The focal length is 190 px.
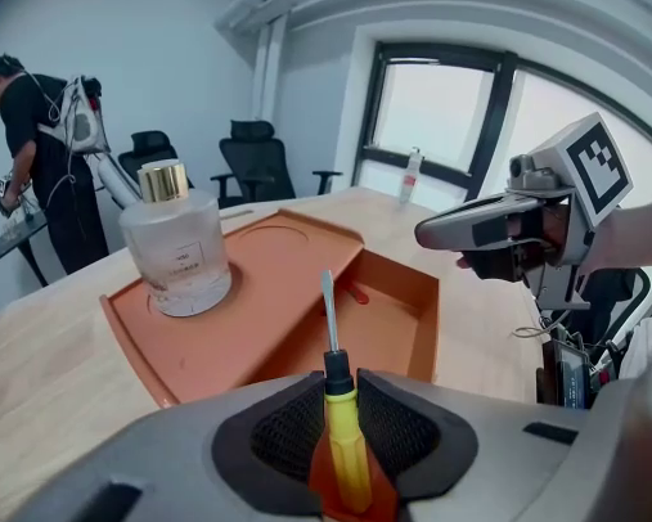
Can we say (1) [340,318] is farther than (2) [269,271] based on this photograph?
Yes

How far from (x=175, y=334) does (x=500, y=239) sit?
241mm

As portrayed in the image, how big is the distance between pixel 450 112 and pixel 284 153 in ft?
4.02

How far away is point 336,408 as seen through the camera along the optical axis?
3.63 inches

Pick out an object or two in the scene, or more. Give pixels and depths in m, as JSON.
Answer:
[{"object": "container", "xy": [289, 318], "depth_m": 0.134}, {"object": "screwdriver", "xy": [349, 441], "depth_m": 0.084}]

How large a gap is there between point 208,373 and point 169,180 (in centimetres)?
11.1

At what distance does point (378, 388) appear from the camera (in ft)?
0.26

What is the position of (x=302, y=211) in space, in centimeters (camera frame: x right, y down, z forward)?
(-6.3, -13.5, 52.2)

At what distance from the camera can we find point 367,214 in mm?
573

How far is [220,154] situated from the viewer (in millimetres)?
1650

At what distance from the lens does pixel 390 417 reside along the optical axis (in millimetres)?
66

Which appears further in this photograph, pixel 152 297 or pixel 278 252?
pixel 278 252

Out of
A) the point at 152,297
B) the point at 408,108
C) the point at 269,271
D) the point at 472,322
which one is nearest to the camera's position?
the point at 152,297

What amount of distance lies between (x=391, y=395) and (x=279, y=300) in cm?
10.4

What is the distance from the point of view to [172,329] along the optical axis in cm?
10.8

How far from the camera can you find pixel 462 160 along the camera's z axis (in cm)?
105.5

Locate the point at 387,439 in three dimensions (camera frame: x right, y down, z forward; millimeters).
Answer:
(27, 79, 64)

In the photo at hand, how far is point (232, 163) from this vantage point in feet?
3.76
